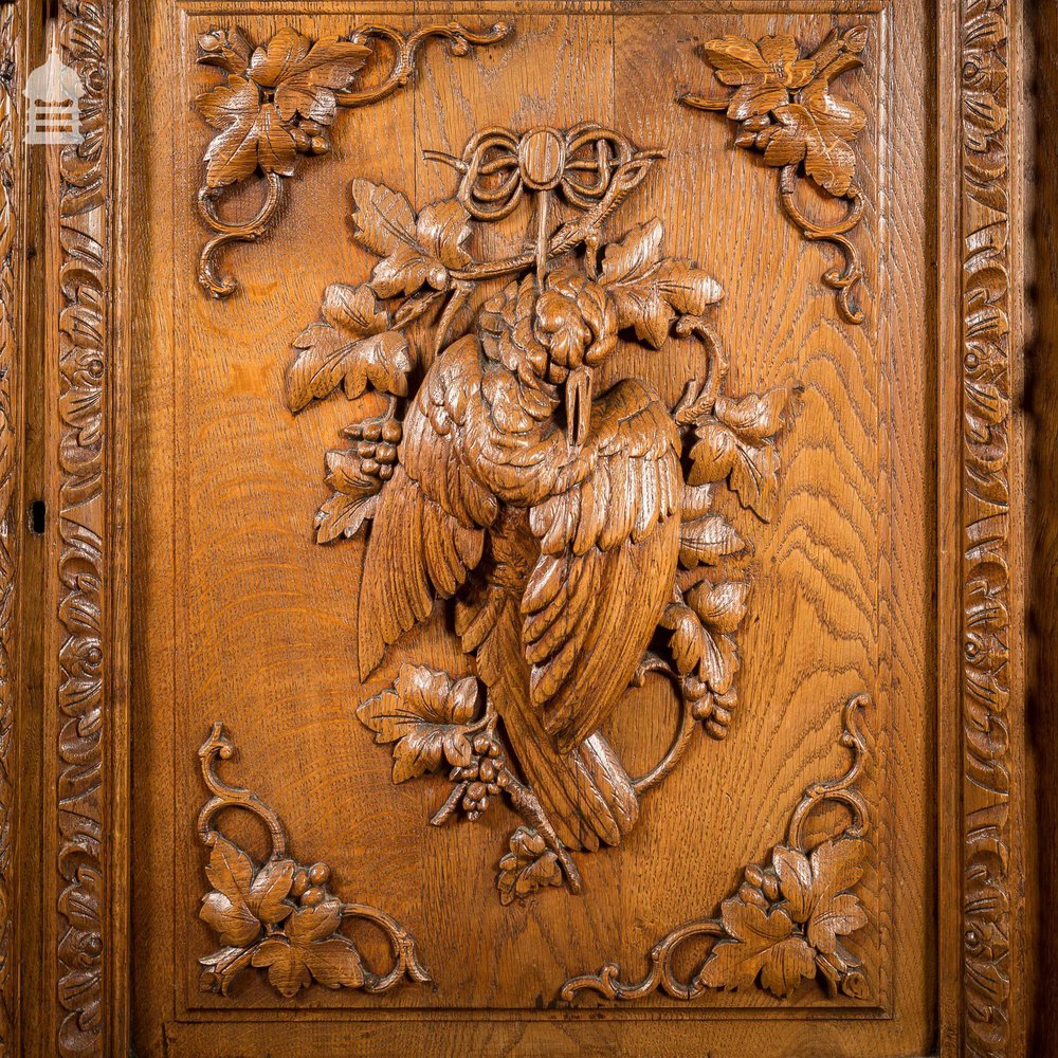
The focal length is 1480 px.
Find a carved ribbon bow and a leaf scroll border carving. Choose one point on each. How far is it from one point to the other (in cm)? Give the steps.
Carved ribbon bow: pixel (539, 166), depth ≈ 80.4 cm
Leaf scroll border carving: pixel (290, 111), depth ≈ 80.3 cm
Gap across the image ≈ 13.8 cm
Depth gap = 80.4 − 80.3 = 0.1 cm
Distance = √(gap across the image² + depth gap²) = √(13.8² + 0.1²) = 13.8 cm
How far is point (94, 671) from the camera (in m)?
0.801
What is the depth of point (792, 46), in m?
0.805
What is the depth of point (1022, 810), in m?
0.802
